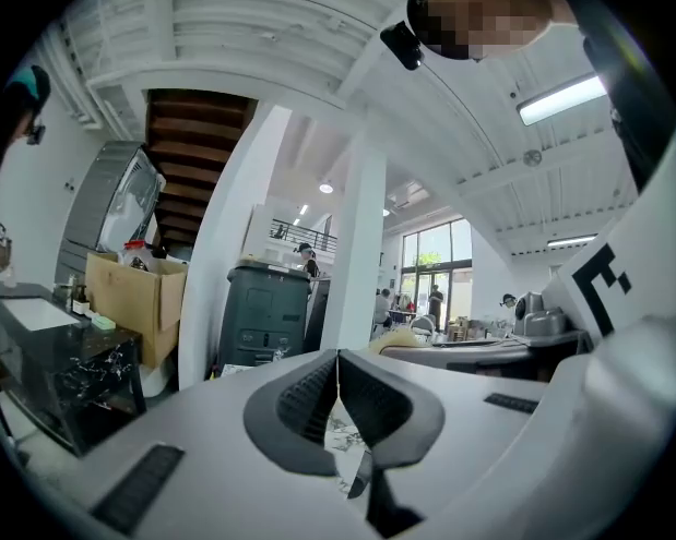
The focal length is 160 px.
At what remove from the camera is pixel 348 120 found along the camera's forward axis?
112.4cm

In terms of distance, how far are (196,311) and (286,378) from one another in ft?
3.31

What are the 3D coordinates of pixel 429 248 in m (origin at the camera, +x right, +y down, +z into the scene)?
(3.702, -0.882, 6.160)

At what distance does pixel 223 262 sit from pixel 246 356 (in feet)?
2.40

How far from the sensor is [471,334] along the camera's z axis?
385.0cm

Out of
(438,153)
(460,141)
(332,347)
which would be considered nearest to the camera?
(332,347)

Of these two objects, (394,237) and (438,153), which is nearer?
(438,153)

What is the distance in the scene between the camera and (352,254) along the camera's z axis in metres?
0.92

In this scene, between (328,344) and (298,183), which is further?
(298,183)

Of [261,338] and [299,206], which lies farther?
[299,206]

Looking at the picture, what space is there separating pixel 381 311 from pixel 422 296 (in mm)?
2842

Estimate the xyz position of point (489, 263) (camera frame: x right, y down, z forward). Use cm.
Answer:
(467.1, -20.1, 405.4)

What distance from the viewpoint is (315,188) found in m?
4.97

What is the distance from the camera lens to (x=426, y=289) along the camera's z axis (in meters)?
5.87

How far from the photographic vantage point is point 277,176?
413.3cm

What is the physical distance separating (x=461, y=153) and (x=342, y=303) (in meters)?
2.10

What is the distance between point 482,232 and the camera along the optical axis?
8.159ft

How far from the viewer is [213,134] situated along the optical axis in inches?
44.46

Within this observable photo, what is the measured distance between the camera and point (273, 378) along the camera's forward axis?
67mm

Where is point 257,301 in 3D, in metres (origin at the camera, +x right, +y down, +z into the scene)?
(-0.497, 0.196, 0.947)

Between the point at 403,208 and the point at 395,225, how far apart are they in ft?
2.22

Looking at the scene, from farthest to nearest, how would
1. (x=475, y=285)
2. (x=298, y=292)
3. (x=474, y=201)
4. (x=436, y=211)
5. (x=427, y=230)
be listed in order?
1. (x=427, y=230)
2. (x=436, y=211)
3. (x=475, y=285)
4. (x=474, y=201)
5. (x=298, y=292)

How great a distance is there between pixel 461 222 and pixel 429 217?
4.031 feet
